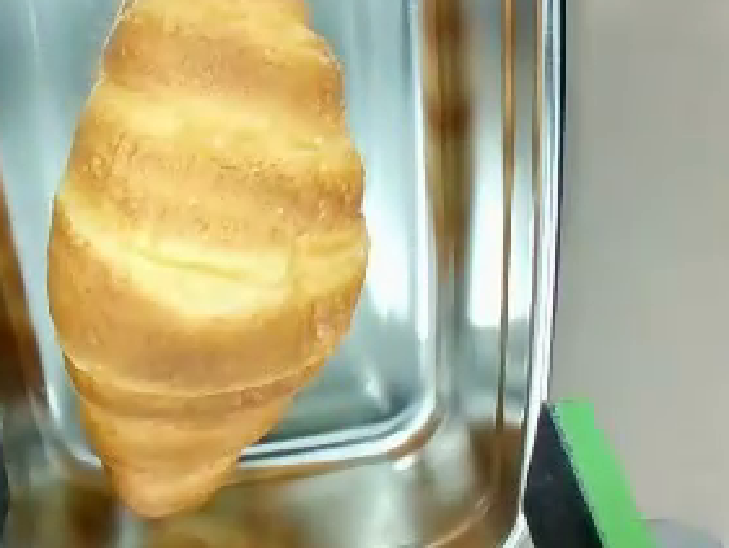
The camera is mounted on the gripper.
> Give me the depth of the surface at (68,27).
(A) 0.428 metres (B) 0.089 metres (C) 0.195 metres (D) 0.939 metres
(C) 0.195 metres
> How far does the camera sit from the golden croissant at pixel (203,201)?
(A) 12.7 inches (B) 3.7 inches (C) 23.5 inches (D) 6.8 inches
(D) 6.8 inches
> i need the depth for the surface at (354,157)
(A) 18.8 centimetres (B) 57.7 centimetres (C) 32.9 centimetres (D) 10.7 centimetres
(A) 18.8 centimetres
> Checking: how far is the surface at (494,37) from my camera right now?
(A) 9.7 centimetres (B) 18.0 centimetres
(B) 18.0 centimetres
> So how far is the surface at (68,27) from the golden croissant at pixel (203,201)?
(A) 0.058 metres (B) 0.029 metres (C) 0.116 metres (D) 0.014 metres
(A) 0.058 metres
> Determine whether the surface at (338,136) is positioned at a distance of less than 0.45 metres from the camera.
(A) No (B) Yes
(B) Yes
